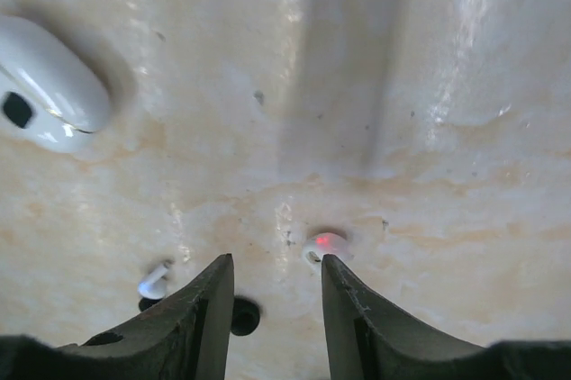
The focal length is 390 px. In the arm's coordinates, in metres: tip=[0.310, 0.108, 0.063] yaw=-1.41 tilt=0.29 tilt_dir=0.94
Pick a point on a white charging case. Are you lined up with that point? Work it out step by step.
White charging case: pixel (31, 81)
Spot straight below the gripper: (300, 189)
Error right in the image ≈ -0.101 m
Error up in the image ≈ 0.055 m
Image right, in the arm's axes = (cos(yaw), sin(yaw)) = (cos(-1.41), sin(-1.41)) = (0.160, -0.987)
Image up, in the arm's axes = (-sin(yaw), cos(yaw)) = (0.987, 0.160)
Move = error right × image right + error up × image up = -0.101 × (0.160, -0.987) + 0.055 × (0.987, 0.160) = (0.038, 0.108) m
New position = tip + move = (0.310, 0.108) + (0.038, 0.108) = (0.348, 0.216) m
Length of the move = √(0.038² + 0.108²) = 0.114 m
Lined up (within 0.02 m)? 0.114 ≥ 0.02, so no
